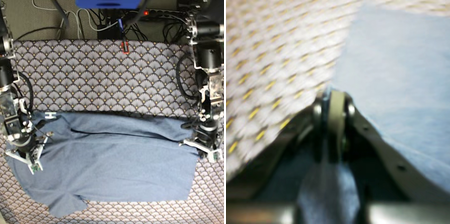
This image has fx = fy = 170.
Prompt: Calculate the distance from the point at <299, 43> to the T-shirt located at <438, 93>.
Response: About 8.0 inches

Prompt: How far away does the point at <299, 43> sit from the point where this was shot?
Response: About 9.9 inches

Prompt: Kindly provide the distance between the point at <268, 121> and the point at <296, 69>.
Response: About 3.2 inches

